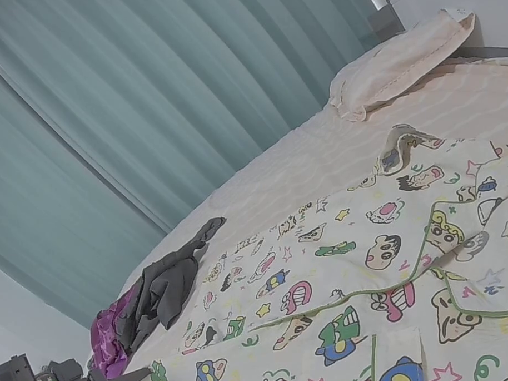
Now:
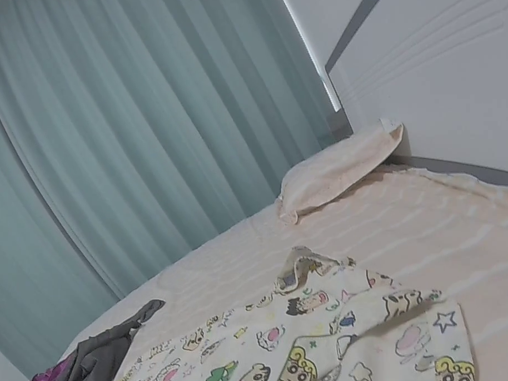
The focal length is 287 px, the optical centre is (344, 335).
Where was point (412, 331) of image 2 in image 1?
out of view
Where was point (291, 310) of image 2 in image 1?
[404, 187]
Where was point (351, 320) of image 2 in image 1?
[492, 185]
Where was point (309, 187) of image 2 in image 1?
[374, 81]
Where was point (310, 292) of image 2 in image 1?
[421, 168]
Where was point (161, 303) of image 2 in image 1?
[222, 220]
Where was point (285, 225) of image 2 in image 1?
[351, 123]
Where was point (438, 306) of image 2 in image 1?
out of view
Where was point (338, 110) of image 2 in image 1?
[381, 8]
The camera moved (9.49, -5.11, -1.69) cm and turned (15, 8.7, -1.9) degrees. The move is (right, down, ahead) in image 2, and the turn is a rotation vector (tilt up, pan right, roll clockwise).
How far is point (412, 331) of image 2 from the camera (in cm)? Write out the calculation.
Same point in image 1: out of view, so can't triangulate
Estimated depth ≈ 27.1 cm
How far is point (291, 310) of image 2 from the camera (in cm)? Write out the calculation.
Same point in image 1: (404, 187)
Lens distortion: too large to triangulate
Estimated depth ≈ 38.1 cm
